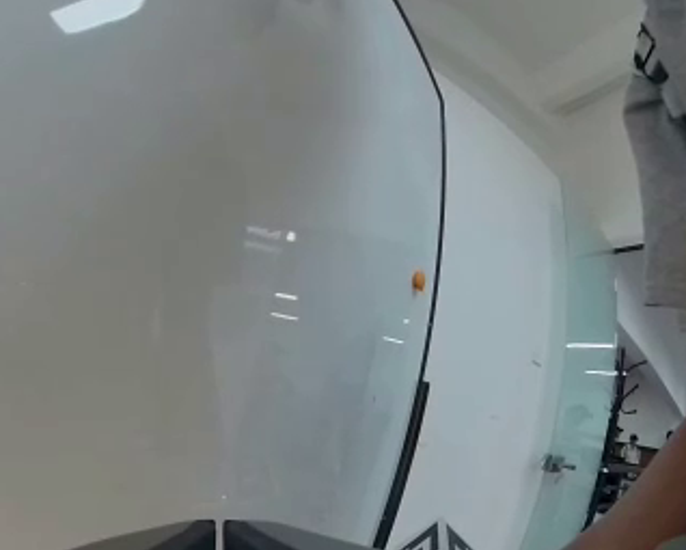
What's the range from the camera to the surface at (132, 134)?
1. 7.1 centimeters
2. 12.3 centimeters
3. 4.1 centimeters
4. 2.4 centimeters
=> 2
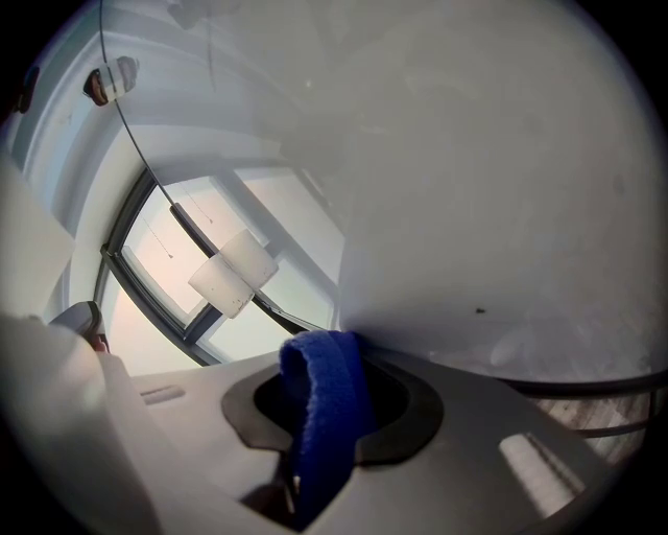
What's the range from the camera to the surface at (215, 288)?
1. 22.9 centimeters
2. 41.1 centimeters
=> 1
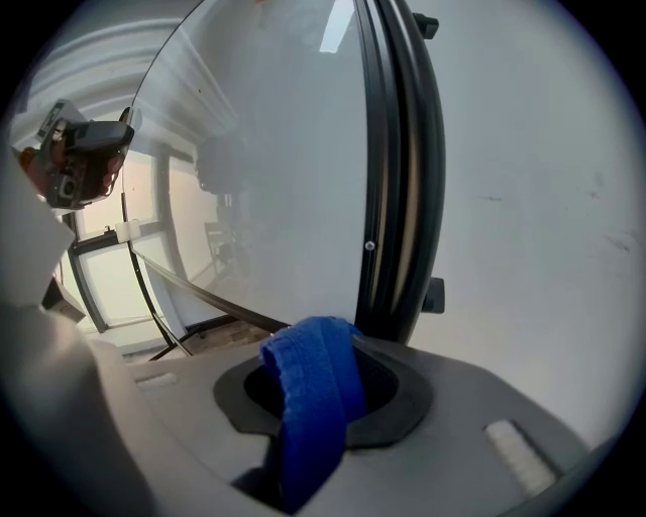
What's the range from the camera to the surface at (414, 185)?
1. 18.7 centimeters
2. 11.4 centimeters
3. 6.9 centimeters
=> 3
